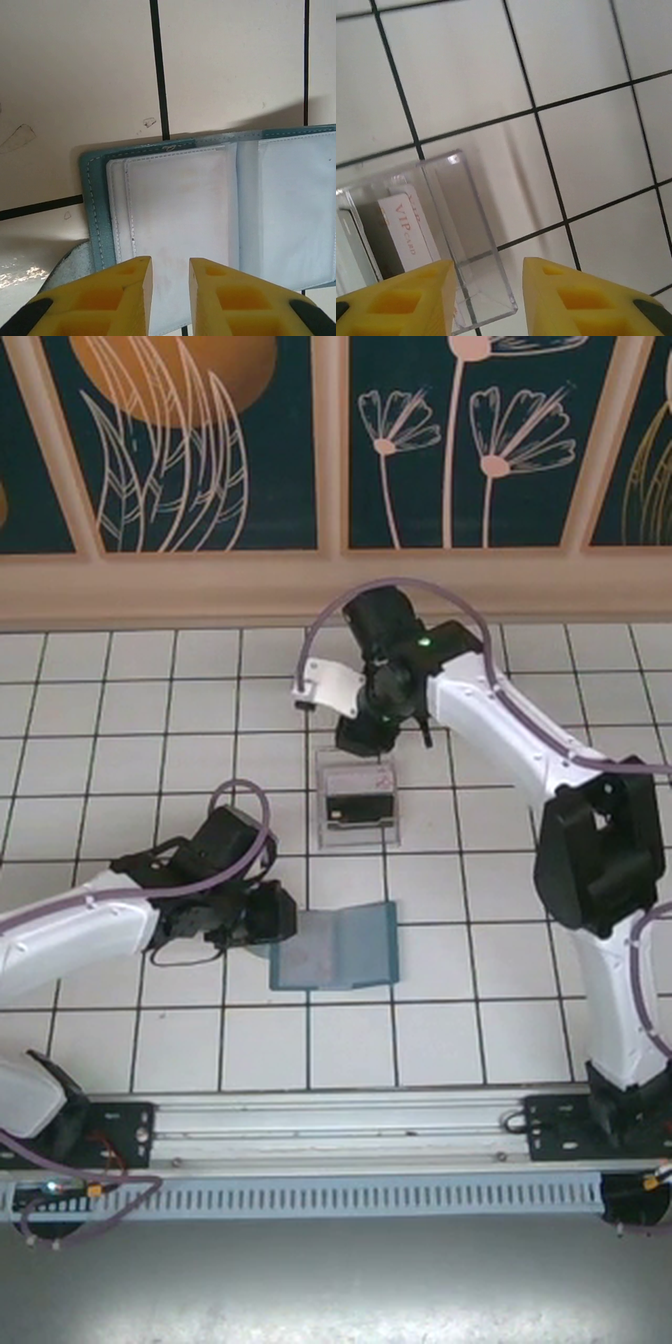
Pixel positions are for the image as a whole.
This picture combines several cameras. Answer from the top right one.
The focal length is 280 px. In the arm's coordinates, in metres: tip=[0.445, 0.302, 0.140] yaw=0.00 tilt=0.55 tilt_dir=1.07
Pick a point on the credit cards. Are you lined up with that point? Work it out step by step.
Credit cards: at (402, 227)
Where the gripper would land: (442, 218)
Offset right in the image ≈ -0.028 m
Offset up in the image ≈ 0.003 m
Image right, in the arm's axes = (cos(yaw), sin(yaw)) = (cos(0.00), sin(0.00)) = (1.000, 0.000)
Image up, in the arm's axes = (-sin(yaw), cos(yaw)) = (0.000, 1.000)
Move = offset right × image right + offset up × image up = -0.028 × (1.000, 0.000) + 0.003 × (0.000, 1.000) = (-0.028, 0.003) m
Goal = tip + move = (0.445, 0.302) + (-0.028, 0.003) = (0.417, 0.305) m
Distance to move = √((-0.028)² + 0.003²) = 0.028 m
Lined up (within 0.02 m)? 0.028 ≥ 0.02, so no
